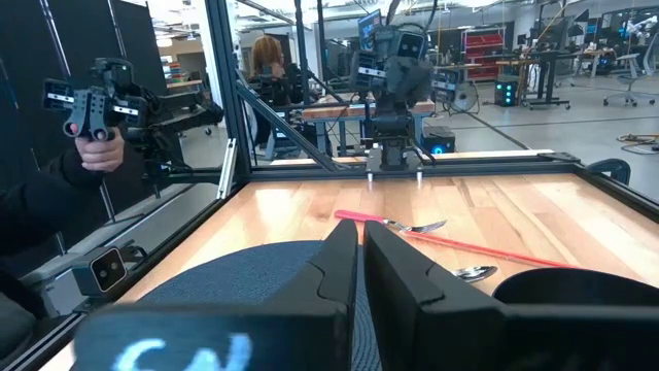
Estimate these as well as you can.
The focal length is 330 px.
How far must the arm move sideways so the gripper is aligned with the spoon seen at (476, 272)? right: 18 cm
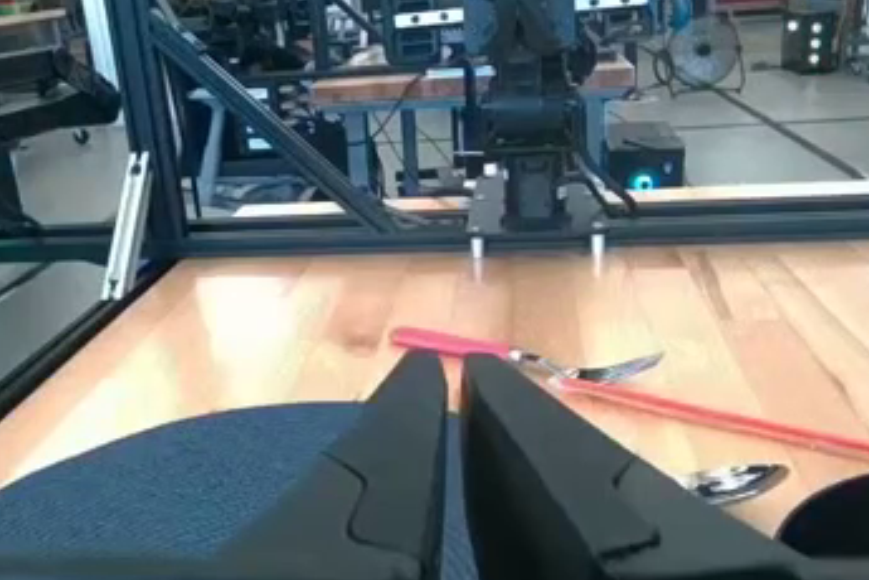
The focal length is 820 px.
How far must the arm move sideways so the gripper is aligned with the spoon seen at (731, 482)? right: 18 cm
